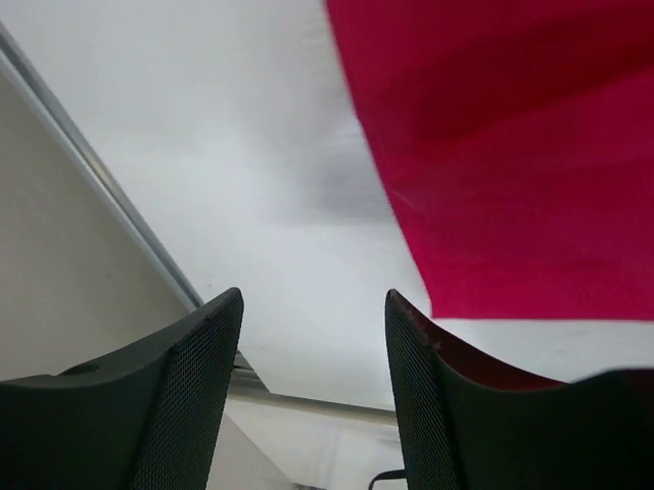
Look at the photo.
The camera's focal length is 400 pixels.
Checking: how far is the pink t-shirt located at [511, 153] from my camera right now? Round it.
~14 cm.
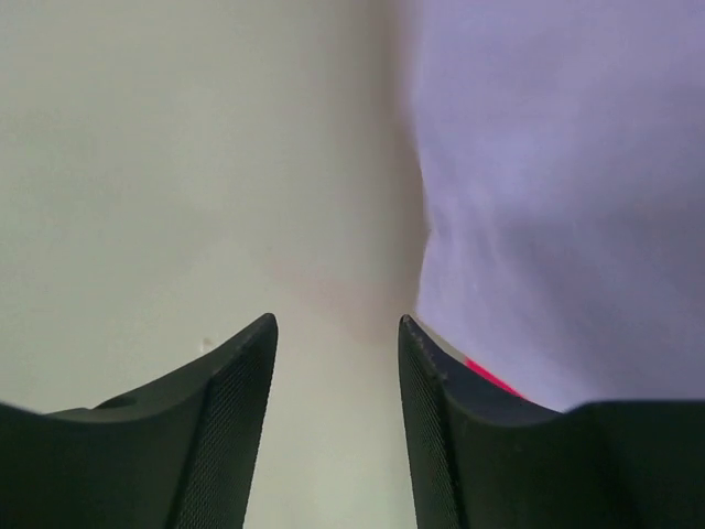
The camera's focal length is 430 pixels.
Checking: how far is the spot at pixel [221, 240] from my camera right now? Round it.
~20 cm.
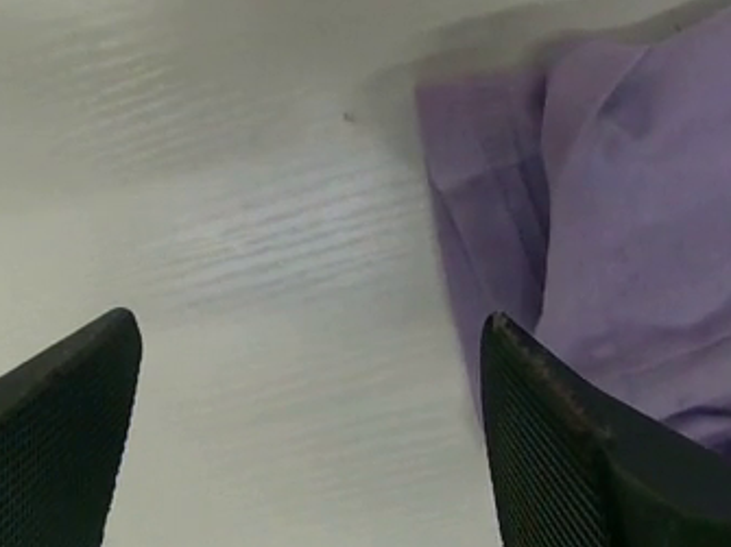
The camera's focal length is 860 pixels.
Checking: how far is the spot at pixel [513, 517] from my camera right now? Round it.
~12 cm.
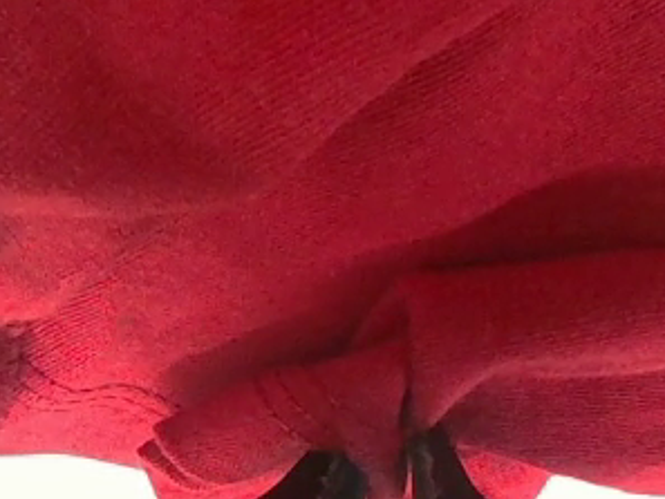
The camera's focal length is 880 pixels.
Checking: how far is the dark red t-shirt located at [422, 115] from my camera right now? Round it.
~10 cm.
